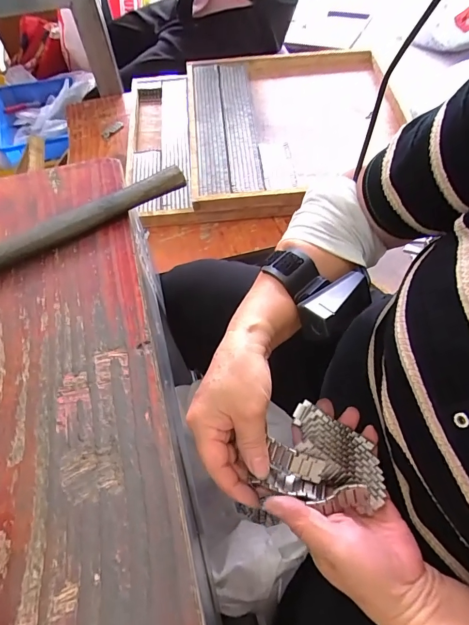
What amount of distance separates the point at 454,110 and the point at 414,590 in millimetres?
332

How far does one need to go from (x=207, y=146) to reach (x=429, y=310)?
0.532 metres

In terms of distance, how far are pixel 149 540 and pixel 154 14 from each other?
125.5 centimetres

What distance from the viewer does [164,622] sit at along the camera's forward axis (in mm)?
206

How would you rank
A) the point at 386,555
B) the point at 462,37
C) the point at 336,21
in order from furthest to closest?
the point at 336,21 → the point at 462,37 → the point at 386,555

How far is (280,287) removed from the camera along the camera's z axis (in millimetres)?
317

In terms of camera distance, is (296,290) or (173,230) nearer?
(296,290)

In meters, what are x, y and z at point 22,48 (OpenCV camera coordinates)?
(-0.783, -0.975, 1.376)

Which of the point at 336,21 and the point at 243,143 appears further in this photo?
the point at 336,21

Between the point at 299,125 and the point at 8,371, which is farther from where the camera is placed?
the point at 299,125

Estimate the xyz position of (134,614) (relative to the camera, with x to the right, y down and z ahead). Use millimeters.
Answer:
(-56, 168, 208)

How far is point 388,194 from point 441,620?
0.302 metres

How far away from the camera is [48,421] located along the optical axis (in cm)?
26.2

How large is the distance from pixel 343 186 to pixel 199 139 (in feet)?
0.880

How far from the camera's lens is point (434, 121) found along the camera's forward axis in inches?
10.79

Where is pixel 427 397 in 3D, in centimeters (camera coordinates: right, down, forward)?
(12.8, 5.6, 24.7)

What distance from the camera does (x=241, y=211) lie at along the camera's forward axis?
62.4cm

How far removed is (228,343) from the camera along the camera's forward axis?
292 millimetres

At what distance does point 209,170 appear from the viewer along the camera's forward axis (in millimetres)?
622

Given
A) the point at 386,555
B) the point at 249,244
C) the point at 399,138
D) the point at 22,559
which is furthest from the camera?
the point at 249,244

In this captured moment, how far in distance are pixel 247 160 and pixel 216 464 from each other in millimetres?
523

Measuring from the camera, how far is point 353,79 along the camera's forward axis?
30.39 inches

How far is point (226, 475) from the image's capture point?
27.3 cm
